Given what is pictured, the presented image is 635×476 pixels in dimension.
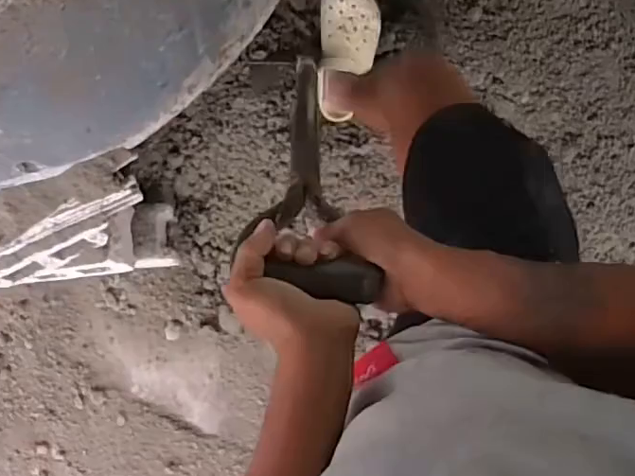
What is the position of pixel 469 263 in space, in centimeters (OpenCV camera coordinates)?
(11.1, 1.9, 41.0)

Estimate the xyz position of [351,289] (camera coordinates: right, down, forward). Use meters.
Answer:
(0.026, 0.038, 0.435)

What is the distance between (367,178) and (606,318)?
84.2cm

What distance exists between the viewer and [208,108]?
3.746 ft

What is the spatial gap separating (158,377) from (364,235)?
98.6 centimetres

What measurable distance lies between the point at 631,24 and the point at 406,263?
3.162 feet

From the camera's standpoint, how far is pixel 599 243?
1.164m

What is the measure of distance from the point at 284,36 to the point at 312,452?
86.7 centimetres

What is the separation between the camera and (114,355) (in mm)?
1307

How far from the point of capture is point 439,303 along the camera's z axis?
422 mm

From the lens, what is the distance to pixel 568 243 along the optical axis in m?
0.542

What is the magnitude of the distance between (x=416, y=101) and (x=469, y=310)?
0.291m

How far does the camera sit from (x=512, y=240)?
53.4 cm

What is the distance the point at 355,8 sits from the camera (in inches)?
37.41

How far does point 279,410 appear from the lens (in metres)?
0.402

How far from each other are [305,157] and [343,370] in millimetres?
287

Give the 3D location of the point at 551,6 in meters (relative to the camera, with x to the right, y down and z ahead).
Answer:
(0.454, -0.418, 0.966)

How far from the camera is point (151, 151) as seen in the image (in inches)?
47.56
